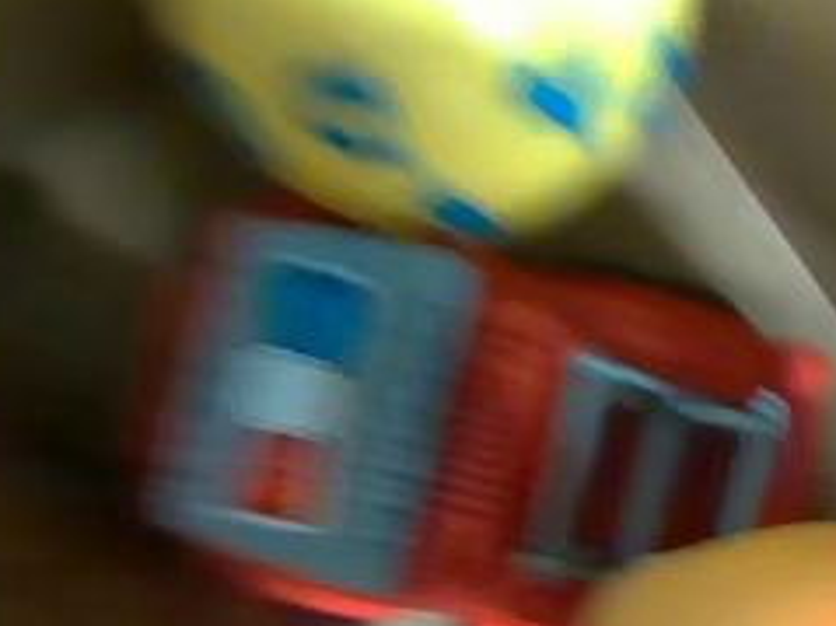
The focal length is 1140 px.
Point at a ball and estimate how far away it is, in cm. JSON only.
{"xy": [421, 8], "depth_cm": 11.6}
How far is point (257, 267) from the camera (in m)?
0.128
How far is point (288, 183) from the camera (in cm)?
13.8
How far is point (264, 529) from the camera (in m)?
0.130
